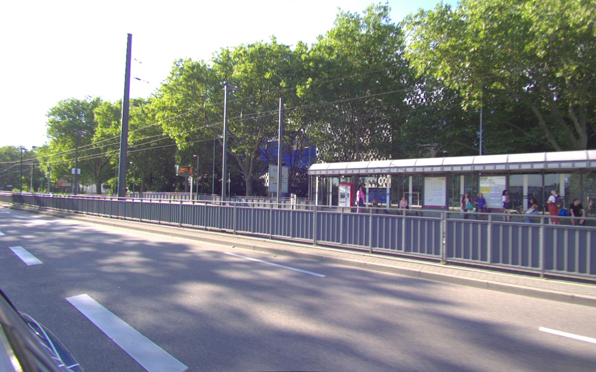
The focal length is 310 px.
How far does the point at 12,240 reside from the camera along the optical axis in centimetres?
941

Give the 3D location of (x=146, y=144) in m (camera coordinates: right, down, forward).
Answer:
(-23.57, -6.30, 49.73)

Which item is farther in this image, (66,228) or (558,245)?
(66,228)

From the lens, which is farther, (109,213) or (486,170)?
(486,170)

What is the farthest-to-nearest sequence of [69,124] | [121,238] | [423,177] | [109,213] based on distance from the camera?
[69,124], [423,177], [109,213], [121,238]

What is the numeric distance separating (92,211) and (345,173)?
13.9 m

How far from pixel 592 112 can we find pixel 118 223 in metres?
34.3

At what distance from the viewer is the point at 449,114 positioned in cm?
2606

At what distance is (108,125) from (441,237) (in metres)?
64.1

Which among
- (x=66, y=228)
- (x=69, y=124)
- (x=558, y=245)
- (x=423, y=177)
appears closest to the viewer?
(x=558, y=245)

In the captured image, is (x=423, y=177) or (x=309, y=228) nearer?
(x=309, y=228)

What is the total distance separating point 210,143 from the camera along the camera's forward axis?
54363 mm

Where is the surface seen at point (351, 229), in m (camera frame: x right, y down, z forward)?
(1.28, 0.95, 6.78)

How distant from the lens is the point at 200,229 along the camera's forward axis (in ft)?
33.9

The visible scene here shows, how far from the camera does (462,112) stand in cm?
2413

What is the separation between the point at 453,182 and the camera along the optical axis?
17.0 metres

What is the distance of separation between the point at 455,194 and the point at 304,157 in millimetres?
41394

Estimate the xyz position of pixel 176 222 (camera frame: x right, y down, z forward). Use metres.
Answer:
(-4.11, 1.29, 10.88)

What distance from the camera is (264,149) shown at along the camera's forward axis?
188 ft

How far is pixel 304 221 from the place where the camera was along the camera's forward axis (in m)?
7.53

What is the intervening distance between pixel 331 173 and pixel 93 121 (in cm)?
6646

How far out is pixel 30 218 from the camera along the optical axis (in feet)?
56.0

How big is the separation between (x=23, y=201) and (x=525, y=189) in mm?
33313
